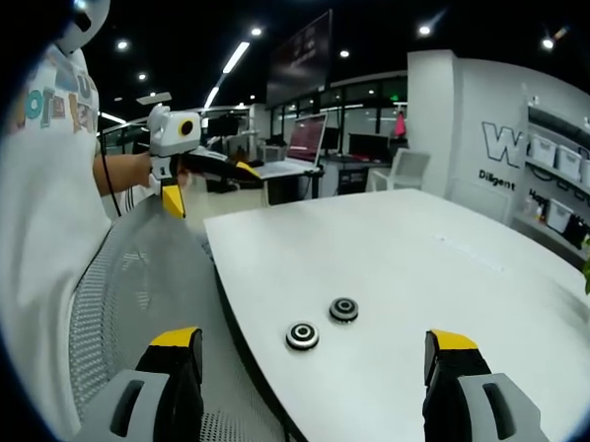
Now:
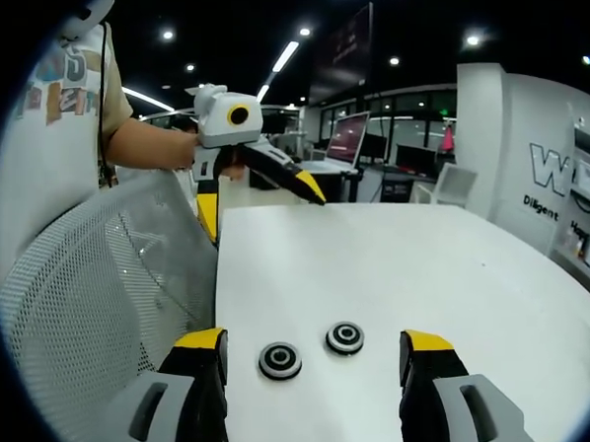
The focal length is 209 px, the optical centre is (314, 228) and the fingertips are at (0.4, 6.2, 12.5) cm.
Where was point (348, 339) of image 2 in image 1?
[347, 310]
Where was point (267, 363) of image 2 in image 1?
[294, 337]
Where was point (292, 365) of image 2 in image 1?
[312, 337]
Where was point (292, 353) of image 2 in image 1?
[311, 328]
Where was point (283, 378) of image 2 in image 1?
[306, 348]
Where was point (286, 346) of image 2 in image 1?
[305, 323]
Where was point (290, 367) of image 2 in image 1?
[311, 339]
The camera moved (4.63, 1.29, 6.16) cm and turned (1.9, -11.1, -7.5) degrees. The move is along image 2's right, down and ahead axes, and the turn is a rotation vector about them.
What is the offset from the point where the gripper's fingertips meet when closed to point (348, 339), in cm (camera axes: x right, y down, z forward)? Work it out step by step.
Same point in image 1: (347, 310)
Lens distortion: too large to triangulate
Estimated depth ≈ 20.2 cm
Right of the camera ≈ 3.8 cm
Down from the camera ≈ 12.1 cm
Offset = (right, down, depth) − fingertips = (3.8, 12.1, 20.2) − (0.4, 6.2, 12.5) = (3.4, 5.9, 7.7) cm
If I closed now, would that point be between the fingertips? no
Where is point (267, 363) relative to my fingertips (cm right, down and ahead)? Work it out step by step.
Same point in image 1: (294, 337)
Lens distortion: large, but it mostly cancels out here
With the camera's turn undone = (294, 337) rotated by (-1.9, 11.1, 7.5) degrees = (320, 344)
Disparity in x = 320 − 267 = 53 px
Pixels from centre = 320 − 314 = 6 px
Depth = (focal length × move right − pixels from centre × move ahead) ÷ disparity = (209 × 4.63 − 6 × 6.16) ÷ 53 = (967.67 − 36.96) ÷ 53 = 930.71 ÷ 53 = 17.6 cm
Right of the camera ≈ -4.7 cm
Down from the camera ≈ 13.7 cm
Offset = (right, down, depth) − fingertips = (-4.7, 13.7, 17.6) − (0.4, 6.2, 12.5) = (-5.1, 7.5, 5.1) cm
If I closed now, would that point be between the fingertips? no
